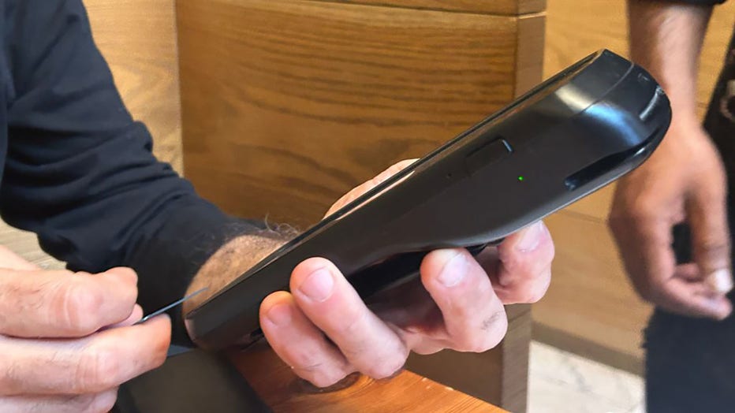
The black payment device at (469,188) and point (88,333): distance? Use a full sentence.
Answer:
Measured in 3D, the distance from the black payment device at (469,188) to point (88,333) is 171 mm.
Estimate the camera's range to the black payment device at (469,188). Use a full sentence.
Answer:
The z-distance from the camera to the black payment device at (469,188) is 377 mm.
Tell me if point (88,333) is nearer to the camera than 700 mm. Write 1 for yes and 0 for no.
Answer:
1
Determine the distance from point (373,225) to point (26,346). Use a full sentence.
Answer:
The distance of point (373,225) from point (26,346) is about 151 mm.
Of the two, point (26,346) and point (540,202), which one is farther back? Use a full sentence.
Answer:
In terms of distance to the camera, between point (26,346) and point (540,202) the larger belongs to point (26,346).
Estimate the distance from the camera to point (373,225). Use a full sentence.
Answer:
The estimated depth of point (373,225) from the camera is 399 mm.
